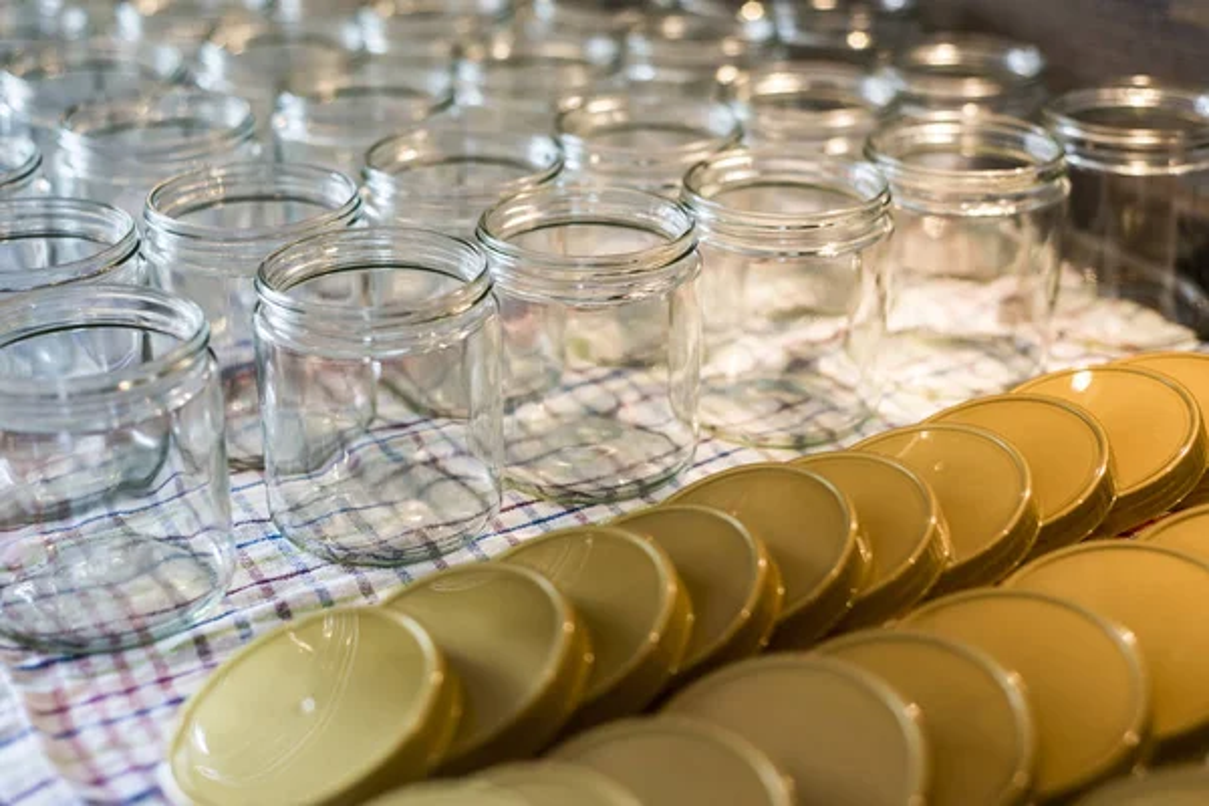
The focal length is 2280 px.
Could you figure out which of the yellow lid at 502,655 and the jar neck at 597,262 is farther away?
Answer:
The jar neck.
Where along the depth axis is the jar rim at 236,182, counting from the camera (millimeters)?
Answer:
~866 millimeters.
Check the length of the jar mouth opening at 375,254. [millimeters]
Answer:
~81 millimeters.
